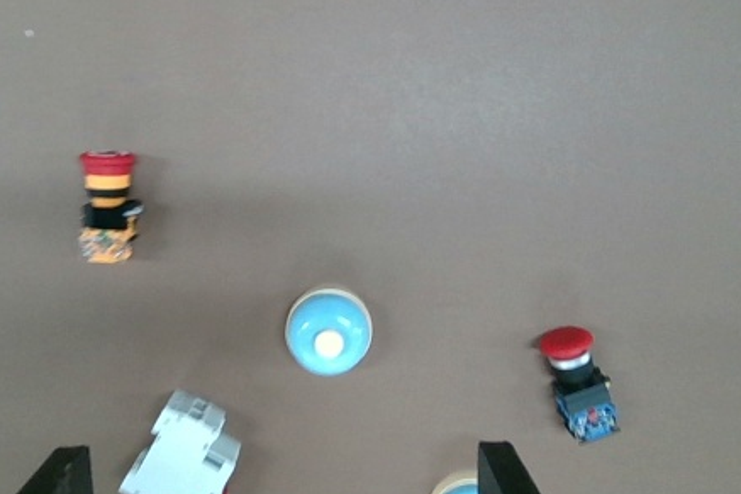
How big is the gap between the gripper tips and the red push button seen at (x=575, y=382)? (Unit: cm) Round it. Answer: 37 centimeters
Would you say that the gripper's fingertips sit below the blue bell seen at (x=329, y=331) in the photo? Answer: Yes
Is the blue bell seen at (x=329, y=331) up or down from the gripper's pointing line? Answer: Down
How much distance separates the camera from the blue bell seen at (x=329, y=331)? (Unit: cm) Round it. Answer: 46 centimeters
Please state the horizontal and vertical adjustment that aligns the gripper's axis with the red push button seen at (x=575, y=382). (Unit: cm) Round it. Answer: Right by 19 centimeters; down by 10 centimeters
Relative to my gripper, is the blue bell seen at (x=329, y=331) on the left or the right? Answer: Right
